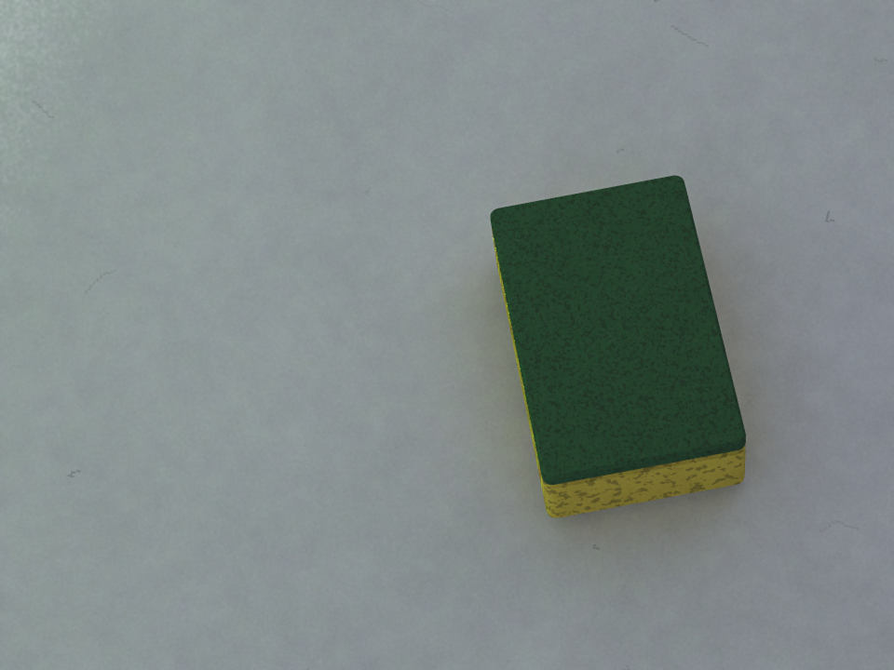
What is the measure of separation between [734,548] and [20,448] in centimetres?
23.9

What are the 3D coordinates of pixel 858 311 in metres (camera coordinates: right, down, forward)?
(0.137, -0.008, 0.881)

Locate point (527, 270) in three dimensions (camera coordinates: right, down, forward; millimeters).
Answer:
(26, -21, 861)

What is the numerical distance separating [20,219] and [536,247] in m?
0.19

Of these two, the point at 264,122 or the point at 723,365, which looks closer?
the point at 723,365

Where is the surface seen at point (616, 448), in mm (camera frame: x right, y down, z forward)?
(53, 36, 829)

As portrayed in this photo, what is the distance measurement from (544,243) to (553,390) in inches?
2.11

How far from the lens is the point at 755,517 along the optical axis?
850mm

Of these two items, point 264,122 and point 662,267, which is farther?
point 264,122

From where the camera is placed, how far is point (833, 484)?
85.3 cm

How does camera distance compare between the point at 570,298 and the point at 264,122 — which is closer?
the point at 570,298

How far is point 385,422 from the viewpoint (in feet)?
2.88

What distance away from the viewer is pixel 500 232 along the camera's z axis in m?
0.87

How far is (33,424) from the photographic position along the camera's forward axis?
888 mm

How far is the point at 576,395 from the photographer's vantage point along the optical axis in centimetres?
83.9

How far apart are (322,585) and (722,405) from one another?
141 mm

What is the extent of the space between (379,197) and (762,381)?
0.15 m

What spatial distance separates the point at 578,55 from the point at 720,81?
0.167 ft

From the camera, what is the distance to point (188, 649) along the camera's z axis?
2.775ft

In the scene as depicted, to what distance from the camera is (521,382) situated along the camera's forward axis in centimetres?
86.0

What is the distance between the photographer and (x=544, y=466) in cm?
82.8
